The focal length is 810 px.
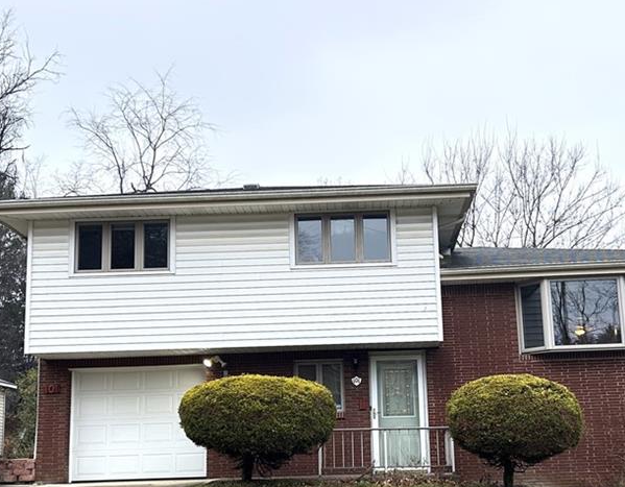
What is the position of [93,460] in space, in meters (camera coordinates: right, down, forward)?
(-3.97, 3.93, 14.45)

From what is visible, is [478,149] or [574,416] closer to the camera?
[574,416]

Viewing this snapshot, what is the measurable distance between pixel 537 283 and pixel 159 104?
23.9 metres

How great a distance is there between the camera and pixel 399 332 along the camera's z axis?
548 inches

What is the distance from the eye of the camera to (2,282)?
1390 inches

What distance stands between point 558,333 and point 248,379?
19.4ft

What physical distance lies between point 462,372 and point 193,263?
5169mm

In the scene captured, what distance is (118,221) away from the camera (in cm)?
1451

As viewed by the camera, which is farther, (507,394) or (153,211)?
(153,211)

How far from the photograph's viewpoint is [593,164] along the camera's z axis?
31.9m

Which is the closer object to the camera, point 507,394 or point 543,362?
point 507,394

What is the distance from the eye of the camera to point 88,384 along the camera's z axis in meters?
14.8

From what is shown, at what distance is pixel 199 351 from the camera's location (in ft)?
46.8

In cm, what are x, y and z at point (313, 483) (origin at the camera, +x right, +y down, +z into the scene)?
(1, 366, 1225)

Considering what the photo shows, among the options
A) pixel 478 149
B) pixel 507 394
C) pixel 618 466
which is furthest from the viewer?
pixel 478 149

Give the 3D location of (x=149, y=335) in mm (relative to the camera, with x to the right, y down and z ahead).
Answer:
(-2831, 1597, 13992)

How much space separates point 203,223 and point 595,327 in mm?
7131

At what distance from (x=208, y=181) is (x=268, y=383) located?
2346 centimetres

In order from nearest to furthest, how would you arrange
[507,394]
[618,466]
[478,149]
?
[507,394] → [618,466] → [478,149]

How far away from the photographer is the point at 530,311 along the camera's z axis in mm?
14639

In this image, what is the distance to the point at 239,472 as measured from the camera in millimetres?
14150

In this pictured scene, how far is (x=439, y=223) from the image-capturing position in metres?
15.6

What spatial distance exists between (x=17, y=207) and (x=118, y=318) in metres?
2.57
